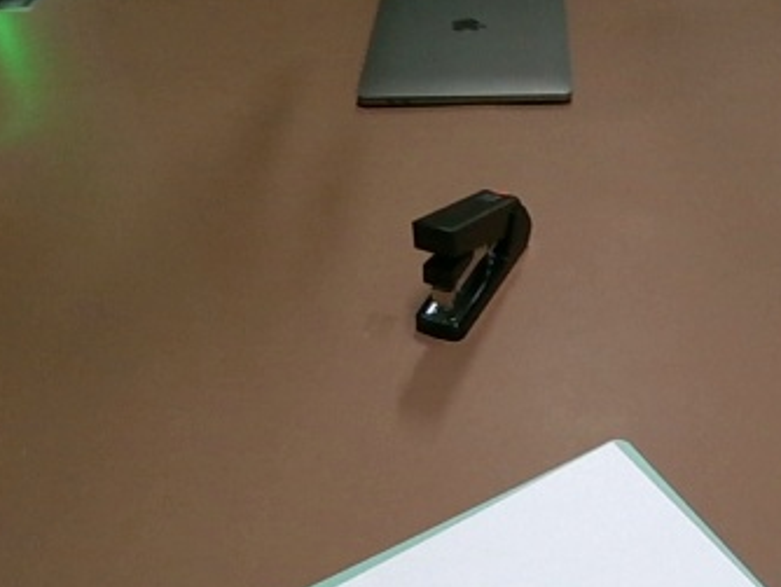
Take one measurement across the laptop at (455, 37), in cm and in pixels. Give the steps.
Real span: about 20.9 cm
Edges: (371, 40), (567, 35)
Span in pixels = sqrt((567 - 371)^2 + (40 - 35)^2) = 196 px
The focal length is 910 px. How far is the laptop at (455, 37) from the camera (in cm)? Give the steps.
Depth = focal length * real span / span in pixels = 910 * 20.9 / 196 = 97.0 cm
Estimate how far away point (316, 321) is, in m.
0.667
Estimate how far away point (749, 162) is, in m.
0.804
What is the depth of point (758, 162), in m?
0.804
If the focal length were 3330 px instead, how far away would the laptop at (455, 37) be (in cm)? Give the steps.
Depth = focal length * real span / span in pixels = 3330 * 20.9 / 196 = 355.1 cm
